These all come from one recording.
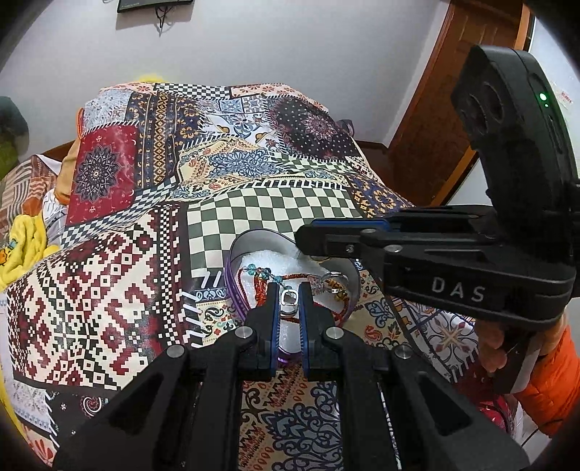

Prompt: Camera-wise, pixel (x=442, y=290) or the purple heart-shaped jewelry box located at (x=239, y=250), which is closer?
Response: Pixel (x=442, y=290)

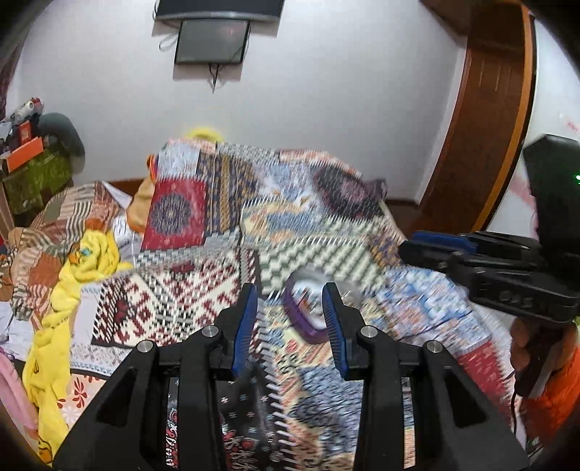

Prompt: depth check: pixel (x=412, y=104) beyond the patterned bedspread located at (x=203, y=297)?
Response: Yes

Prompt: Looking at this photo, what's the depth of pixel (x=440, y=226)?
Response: Around 1742 mm

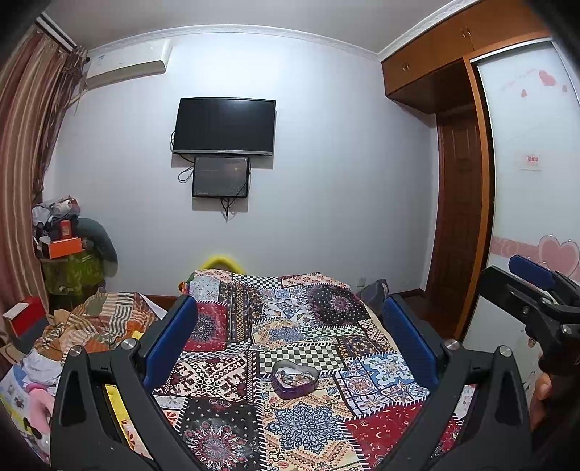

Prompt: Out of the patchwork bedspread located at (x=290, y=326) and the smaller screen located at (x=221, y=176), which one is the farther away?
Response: The smaller screen

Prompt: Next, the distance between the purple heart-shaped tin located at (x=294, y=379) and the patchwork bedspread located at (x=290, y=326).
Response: Around 327 mm

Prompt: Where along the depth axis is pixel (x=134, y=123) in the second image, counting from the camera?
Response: Around 1005 mm

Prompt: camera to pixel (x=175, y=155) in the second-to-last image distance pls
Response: Around 547 mm

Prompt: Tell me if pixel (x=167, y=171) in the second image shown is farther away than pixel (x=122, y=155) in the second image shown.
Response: No

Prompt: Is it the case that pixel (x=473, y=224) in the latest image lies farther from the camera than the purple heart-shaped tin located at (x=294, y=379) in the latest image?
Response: Yes

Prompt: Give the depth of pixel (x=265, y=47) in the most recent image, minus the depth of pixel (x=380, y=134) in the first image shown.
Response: -525 mm

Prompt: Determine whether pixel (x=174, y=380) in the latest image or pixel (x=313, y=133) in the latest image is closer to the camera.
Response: Pixel (x=174, y=380) in the latest image

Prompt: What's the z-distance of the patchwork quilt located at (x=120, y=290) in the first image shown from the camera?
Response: Around 133 mm

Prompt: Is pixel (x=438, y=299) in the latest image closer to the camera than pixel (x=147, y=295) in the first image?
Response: No

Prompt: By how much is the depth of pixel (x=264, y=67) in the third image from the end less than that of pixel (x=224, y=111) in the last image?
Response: 319 mm

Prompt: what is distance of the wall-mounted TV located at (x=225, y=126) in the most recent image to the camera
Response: Around 1396 mm

